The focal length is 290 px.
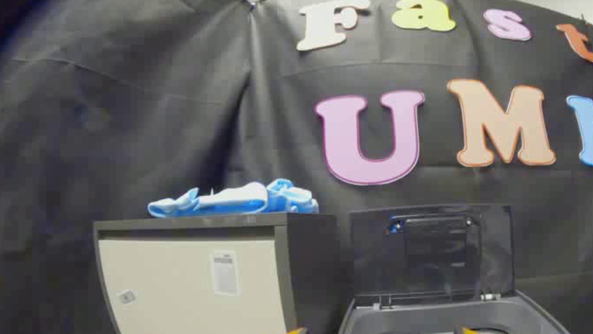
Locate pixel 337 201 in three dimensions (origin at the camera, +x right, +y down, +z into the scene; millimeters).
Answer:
(112, 109, 785)

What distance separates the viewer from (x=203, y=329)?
0.32m

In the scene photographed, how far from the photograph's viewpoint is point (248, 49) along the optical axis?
1019 mm

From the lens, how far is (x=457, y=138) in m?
0.71

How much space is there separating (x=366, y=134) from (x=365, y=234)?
36.4cm

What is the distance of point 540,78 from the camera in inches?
25.87

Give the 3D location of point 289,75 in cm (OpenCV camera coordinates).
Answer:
(-4.5, -35.3, 93.3)

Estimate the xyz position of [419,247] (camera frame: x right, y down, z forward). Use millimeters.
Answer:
(245, 186, 518)

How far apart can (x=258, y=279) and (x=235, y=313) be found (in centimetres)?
6.6

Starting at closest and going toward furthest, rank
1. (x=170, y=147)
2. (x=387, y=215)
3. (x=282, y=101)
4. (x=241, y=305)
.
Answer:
(x=241, y=305) → (x=387, y=215) → (x=170, y=147) → (x=282, y=101)

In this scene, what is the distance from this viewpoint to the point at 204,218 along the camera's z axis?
33.9cm

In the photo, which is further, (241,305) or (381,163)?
(381,163)

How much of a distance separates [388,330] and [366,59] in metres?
0.88

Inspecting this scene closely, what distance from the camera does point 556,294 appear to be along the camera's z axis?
0.49 meters

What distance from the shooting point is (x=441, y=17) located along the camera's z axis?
2.710 feet

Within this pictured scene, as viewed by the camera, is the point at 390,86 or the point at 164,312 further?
the point at 390,86

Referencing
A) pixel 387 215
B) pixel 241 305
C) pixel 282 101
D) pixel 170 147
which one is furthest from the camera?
pixel 282 101

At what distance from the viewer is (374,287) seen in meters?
0.53

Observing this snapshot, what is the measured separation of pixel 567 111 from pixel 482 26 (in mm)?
461

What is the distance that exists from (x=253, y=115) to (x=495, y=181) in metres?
0.77

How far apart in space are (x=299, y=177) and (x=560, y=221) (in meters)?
0.79

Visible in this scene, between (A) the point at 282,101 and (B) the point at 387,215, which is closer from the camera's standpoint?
(B) the point at 387,215

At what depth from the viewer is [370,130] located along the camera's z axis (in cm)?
80.0
